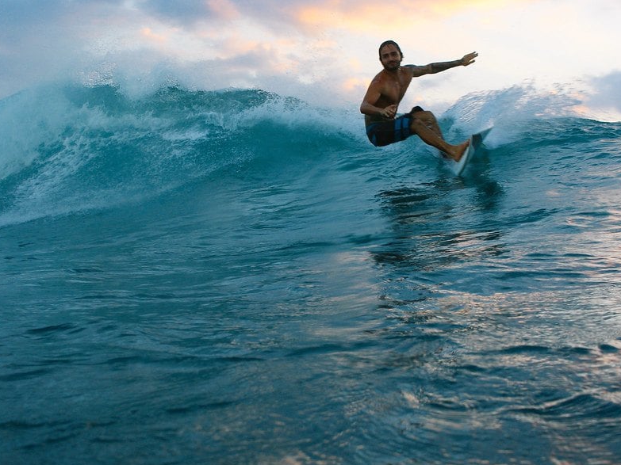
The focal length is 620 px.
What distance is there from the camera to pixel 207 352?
2.81 meters

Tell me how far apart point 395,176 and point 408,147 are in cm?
151

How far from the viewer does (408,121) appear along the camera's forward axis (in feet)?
24.5

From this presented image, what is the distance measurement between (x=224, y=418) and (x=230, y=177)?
800cm

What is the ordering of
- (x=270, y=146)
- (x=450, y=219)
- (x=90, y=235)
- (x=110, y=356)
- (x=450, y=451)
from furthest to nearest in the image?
(x=270, y=146)
(x=90, y=235)
(x=450, y=219)
(x=110, y=356)
(x=450, y=451)

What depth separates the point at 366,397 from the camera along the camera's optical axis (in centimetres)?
215

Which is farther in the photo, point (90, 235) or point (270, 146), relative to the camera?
point (270, 146)

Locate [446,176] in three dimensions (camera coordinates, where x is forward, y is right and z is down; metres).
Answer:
(7.67, 1.65, -0.69)

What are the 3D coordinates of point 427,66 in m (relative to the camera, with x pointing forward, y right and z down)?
(7.86, 1.45, -2.09)

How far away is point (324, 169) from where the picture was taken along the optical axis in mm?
9675

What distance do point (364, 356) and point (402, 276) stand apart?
55.7 inches

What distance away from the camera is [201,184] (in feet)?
31.6

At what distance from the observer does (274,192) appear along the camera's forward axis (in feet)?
28.5

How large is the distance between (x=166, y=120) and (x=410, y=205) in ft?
24.6

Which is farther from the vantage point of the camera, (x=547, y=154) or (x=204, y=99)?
(x=204, y=99)

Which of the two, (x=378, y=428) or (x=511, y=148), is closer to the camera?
(x=378, y=428)

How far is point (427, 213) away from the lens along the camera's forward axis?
590cm

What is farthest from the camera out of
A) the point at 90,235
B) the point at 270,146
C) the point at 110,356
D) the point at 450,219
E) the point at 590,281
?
the point at 270,146

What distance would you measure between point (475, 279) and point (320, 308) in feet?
3.02

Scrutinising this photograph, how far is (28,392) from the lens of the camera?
245 cm

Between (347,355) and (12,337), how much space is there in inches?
75.6

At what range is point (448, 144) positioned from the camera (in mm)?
7618

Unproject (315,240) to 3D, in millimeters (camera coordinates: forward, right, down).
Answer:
(5570, 40, 70)
